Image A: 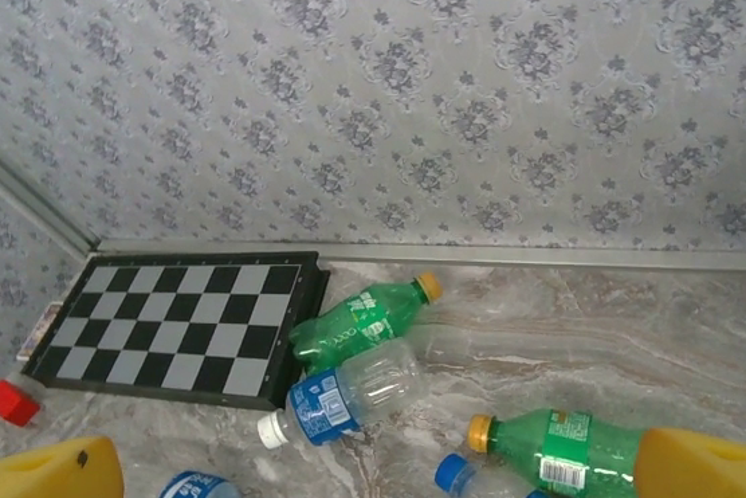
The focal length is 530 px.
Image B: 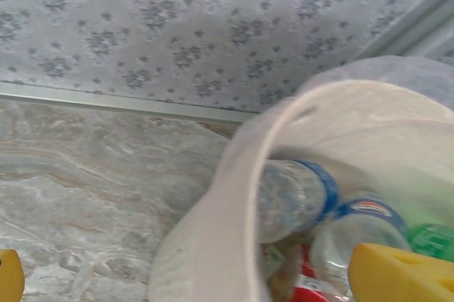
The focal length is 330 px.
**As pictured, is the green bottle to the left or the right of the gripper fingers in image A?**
right

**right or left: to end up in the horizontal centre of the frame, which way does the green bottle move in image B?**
left

